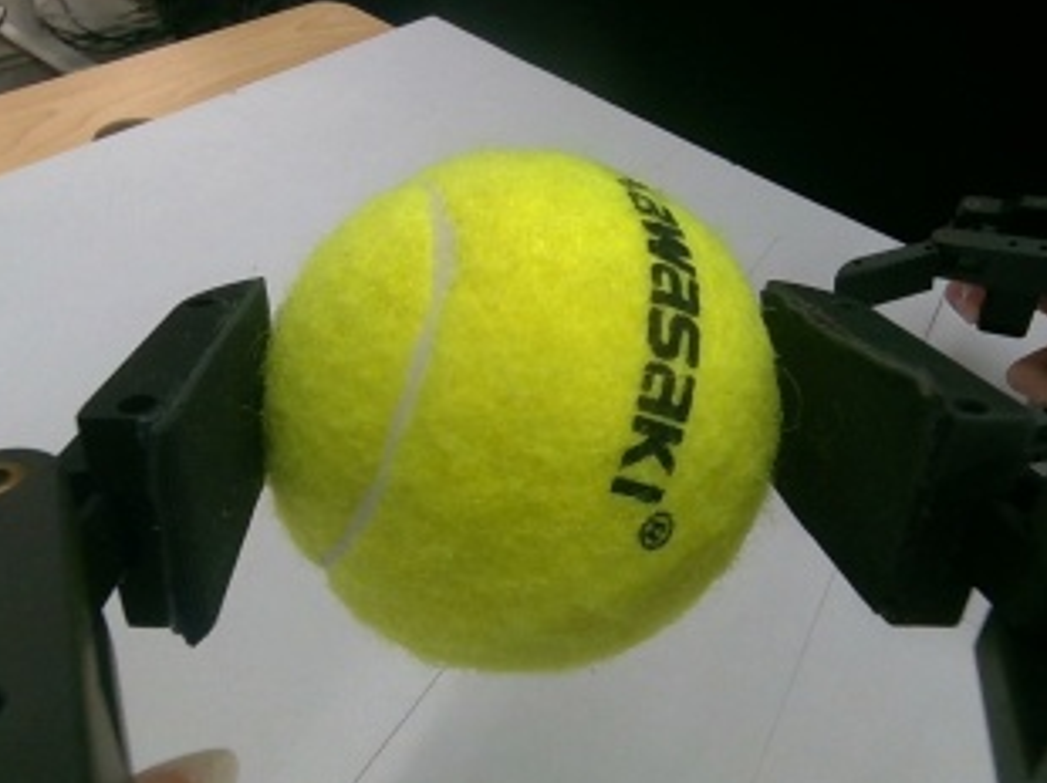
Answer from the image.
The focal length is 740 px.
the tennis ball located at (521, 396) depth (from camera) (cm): 7
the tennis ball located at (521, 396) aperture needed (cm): 6
